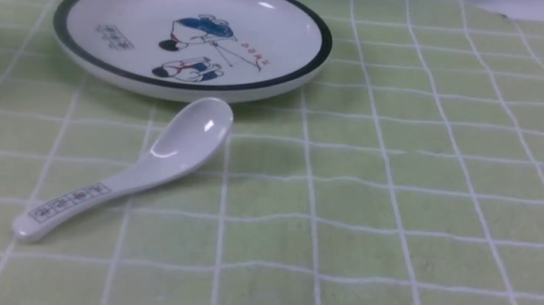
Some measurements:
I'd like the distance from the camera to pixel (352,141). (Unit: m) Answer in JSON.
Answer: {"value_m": 0.439}
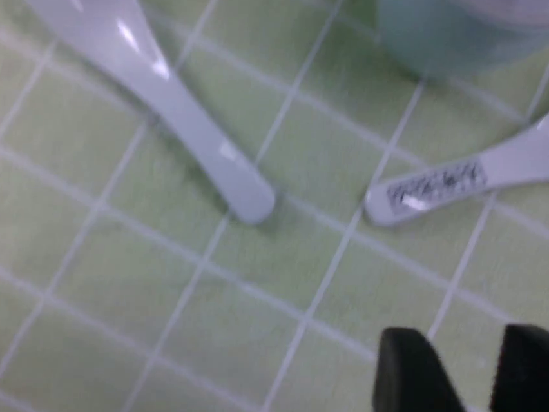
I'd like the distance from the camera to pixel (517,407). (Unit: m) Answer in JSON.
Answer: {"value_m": 0.119}
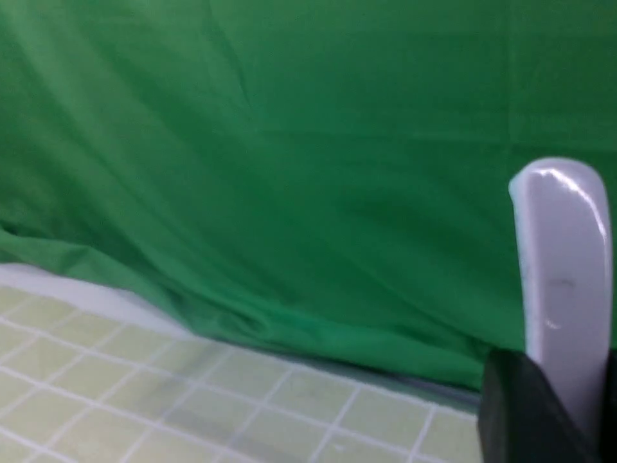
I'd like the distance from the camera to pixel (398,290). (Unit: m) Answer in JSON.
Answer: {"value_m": 0.355}
